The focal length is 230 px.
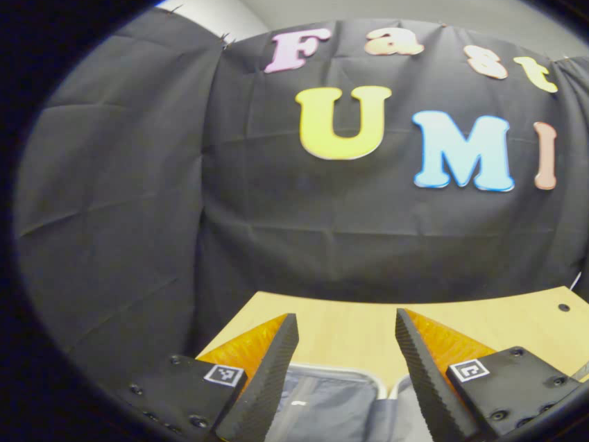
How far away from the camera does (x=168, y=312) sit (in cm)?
85.1

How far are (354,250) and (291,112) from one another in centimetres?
69.7

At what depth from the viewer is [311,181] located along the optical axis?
2.838ft

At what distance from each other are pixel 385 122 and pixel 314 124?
0.899 ft

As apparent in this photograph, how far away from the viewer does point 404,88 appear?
62.0 cm

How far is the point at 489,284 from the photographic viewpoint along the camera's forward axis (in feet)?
2.16

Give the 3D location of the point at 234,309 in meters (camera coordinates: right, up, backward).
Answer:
(-0.391, -0.605, -1.236)

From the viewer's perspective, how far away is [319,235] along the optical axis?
91.2 centimetres

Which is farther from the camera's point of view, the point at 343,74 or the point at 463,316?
the point at 343,74

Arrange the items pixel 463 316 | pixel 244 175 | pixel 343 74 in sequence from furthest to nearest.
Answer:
pixel 244 175 > pixel 343 74 > pixel 463 316

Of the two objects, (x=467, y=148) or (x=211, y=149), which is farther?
(x=211, y=149)

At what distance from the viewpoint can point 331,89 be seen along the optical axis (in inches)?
28.69

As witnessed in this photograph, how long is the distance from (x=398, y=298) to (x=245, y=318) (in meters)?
0.64

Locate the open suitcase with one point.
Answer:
[332,419]

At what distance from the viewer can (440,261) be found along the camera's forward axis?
2.407 ft

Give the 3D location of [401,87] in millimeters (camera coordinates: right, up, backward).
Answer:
(368, 585, -624)

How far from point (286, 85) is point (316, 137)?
0.32 meters

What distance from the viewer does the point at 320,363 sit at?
42.7 cm
